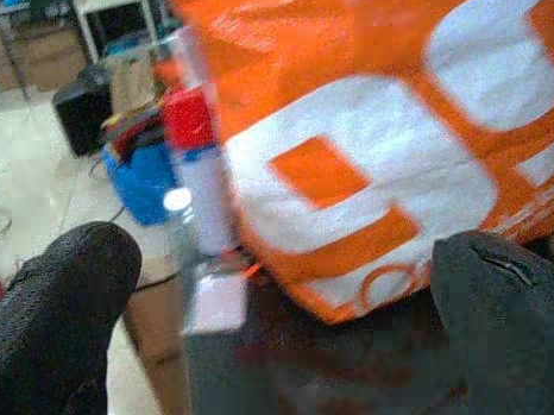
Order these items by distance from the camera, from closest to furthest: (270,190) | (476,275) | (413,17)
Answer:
(476,275)
(413,17)
(270,190)

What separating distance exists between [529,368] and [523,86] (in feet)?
1.201

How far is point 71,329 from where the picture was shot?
0.071 m

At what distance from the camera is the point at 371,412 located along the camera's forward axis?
1.257 feet

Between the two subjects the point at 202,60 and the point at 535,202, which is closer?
the point at 202,60

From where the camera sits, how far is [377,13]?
1.102 ft

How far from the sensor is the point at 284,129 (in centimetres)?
37.3

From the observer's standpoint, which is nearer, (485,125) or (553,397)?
(553,397)

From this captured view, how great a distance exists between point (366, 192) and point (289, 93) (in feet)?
0.331

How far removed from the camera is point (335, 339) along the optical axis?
44.4 centimetres

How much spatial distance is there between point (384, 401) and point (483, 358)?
0.338 metres

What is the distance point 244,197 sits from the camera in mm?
428

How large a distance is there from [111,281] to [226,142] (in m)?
0.343

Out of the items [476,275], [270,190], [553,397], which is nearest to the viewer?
[553,397]

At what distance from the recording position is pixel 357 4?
1.093 ft

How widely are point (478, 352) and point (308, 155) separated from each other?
0.303m

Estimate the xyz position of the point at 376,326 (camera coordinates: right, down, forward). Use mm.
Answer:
(91, 111, 452)

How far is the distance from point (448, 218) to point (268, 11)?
0.748 feet

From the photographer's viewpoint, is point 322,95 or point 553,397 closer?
point 553,397

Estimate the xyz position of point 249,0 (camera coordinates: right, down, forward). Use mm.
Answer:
(-21, -148, 347)

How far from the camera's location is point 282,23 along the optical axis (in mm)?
345

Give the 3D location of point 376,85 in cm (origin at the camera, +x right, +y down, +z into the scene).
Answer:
(7.1, -8.9, 35.8)

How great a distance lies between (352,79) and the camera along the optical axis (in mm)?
355
